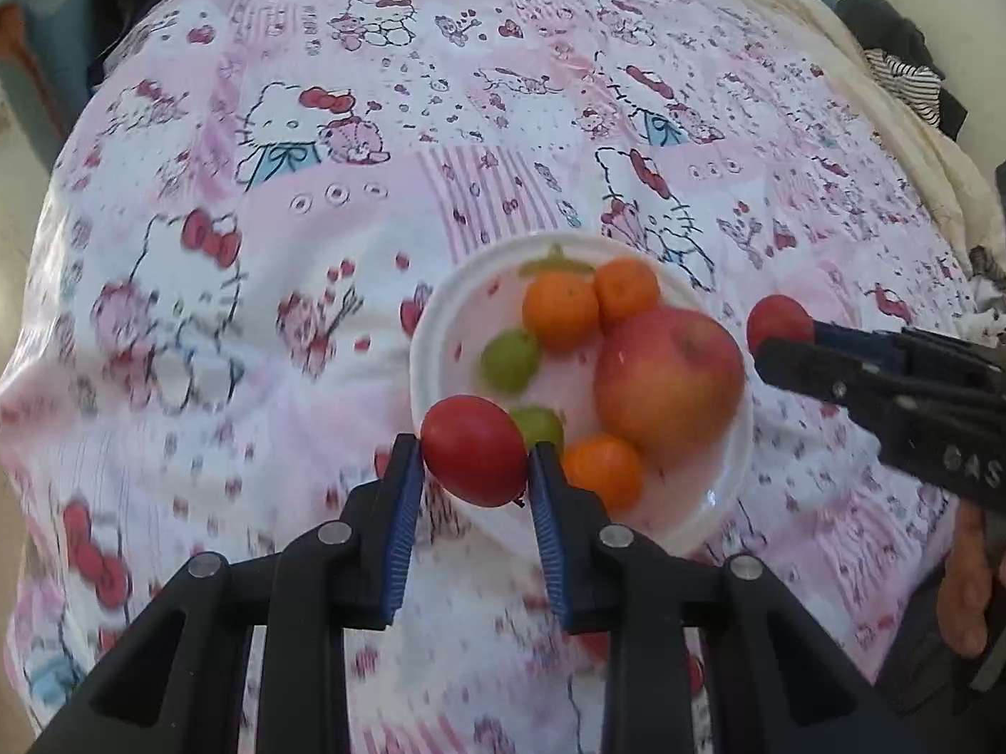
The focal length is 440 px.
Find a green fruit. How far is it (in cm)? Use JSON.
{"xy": [512, 358], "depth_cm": 21.7}
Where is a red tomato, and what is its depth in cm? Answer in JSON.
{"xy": [472, 445], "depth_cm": 11.8}
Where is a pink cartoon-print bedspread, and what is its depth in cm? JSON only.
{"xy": [306, 136], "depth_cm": 26.6}
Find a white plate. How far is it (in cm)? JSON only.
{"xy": [476, 303], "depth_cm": 24.3}
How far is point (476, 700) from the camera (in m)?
0.142
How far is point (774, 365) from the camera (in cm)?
13.5
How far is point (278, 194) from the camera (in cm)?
23.9
